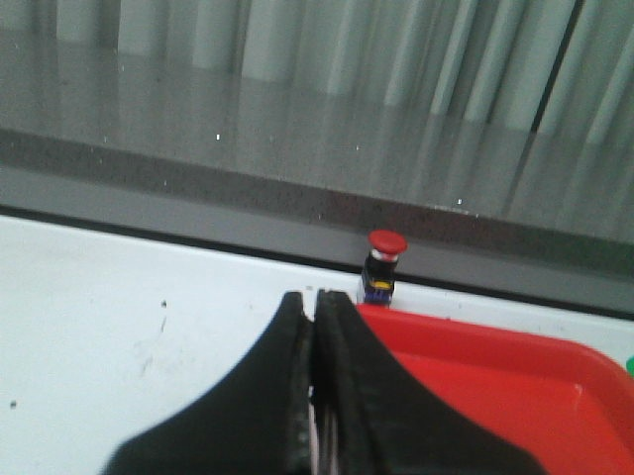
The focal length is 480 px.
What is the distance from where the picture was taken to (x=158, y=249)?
532mm

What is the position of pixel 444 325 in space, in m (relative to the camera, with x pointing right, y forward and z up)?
(0.113, 0.436, -0.098)

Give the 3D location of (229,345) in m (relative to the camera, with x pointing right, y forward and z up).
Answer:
(-0.074, 0.405, -0.108)

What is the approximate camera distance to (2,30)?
1065 millimetres

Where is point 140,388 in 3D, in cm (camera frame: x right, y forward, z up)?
(-12.6, 34.6, -12.2)

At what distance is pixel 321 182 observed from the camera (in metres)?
0.536

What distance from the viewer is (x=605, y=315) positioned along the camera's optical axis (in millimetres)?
584

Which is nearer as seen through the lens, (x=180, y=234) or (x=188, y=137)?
(x=180, y=234)

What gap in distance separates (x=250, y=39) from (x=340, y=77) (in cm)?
22.2

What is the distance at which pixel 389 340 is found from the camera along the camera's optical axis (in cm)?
43.2

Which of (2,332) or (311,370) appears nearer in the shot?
(311,370)

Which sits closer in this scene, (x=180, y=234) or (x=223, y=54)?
(x=180, y=234)

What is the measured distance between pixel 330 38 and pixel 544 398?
0.910 m

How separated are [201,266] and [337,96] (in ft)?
2.328

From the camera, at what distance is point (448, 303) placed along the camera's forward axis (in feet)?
1.785

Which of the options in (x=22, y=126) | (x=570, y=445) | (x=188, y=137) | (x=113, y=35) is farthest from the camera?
(x=113, y=35)

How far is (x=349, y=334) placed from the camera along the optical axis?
0.096 metres

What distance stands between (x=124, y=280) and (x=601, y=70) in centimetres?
114.4

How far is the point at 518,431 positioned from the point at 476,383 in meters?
0.053

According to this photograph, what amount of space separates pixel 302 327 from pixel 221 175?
0.429m

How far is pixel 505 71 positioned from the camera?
1.154m

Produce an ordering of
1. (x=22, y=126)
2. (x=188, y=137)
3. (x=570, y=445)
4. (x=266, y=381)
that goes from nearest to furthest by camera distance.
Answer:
(x=266, y=381), (x=570, y=445), (x=22, y=126), (x=188, y=137)

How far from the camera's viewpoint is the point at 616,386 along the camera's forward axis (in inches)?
15.95
